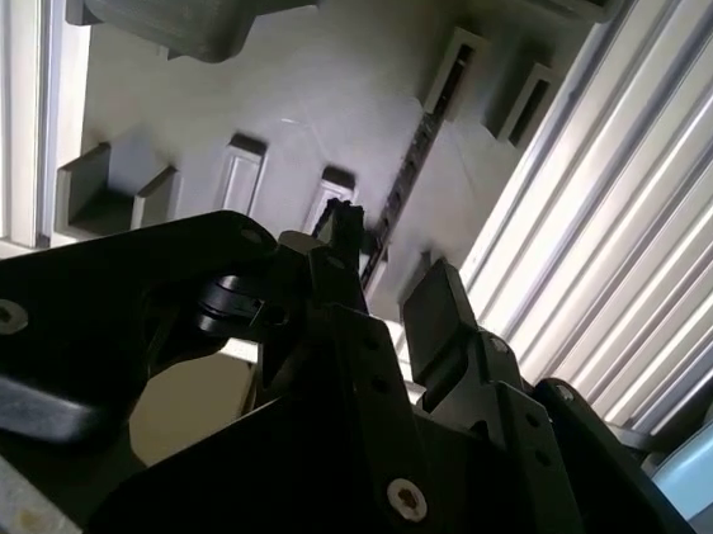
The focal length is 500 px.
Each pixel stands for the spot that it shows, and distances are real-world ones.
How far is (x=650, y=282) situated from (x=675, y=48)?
0.13 meters

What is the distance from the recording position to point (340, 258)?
0.12 meters

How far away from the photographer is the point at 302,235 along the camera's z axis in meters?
0.13

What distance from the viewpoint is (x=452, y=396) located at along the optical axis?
0.11 metres

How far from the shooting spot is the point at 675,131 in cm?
24.5

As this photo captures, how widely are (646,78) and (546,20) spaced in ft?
0.20

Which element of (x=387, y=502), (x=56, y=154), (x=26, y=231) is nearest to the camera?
(x=387, y=502)

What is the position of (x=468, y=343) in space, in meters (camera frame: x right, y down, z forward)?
(0.026, 0.018, 0.116)

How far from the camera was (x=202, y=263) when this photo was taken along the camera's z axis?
0.09 meters

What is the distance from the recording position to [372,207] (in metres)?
0.26

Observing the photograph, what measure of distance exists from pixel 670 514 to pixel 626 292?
23.6 centimetres

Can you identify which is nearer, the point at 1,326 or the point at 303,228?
the point at 1,326

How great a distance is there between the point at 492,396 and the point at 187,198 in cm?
21.2

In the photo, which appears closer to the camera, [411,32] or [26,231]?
[411,32]

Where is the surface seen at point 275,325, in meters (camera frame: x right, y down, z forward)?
(-0.017, 0.012, 0.105)

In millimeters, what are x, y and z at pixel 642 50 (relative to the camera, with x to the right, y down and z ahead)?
(132, -100, 228)

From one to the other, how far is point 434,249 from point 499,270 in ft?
0.15

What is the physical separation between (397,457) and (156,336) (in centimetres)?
4.6

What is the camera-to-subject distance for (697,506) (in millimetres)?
323

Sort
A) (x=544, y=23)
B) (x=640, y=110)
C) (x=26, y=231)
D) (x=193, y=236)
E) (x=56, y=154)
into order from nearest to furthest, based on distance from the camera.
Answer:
1. (x=193, y=236)
2. (x=544, y=23)
3. (x=640, y=110)
4. (x=56, y=154)
5. (x=26, y=231)

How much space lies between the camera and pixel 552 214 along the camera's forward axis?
0.27 meters

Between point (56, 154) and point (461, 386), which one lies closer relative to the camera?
point (461, 386)

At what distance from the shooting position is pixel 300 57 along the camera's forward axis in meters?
0.23
